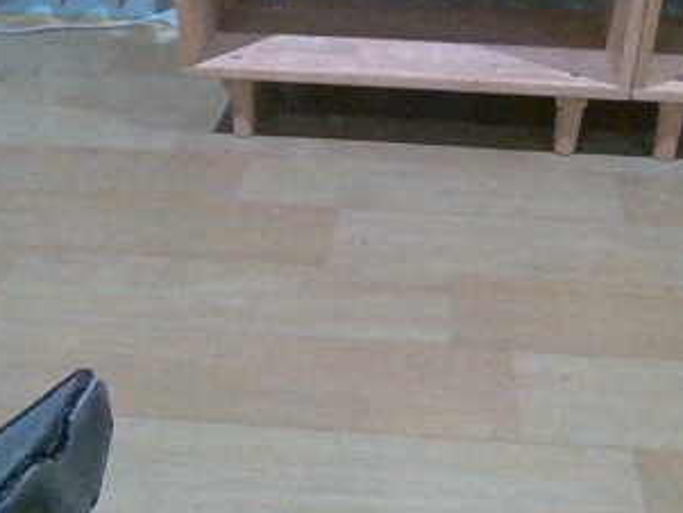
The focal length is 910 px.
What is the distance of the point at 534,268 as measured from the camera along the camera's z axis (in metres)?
1.019

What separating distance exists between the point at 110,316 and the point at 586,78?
696 mm

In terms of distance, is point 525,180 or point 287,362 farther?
point 525,180

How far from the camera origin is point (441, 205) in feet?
3.733

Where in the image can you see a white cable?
(3,30)

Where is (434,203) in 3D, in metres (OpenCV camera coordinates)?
(0.118, -0.068, 1.143)

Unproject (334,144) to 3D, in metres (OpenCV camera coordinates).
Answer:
(-0.009, -0.159, 1.275)

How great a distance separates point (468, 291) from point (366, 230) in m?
0.164

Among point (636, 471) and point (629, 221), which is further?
point (629, 221)

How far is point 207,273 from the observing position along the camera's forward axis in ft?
3.346

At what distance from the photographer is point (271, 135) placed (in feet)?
4.274

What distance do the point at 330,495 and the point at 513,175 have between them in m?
0.585

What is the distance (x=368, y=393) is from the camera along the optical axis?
0.859m

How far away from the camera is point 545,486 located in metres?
0.763

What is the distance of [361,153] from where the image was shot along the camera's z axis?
1.255 metres

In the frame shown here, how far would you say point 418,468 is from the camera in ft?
2.567

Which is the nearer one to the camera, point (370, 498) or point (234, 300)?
point (370, 498)

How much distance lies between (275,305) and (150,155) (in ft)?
1.274
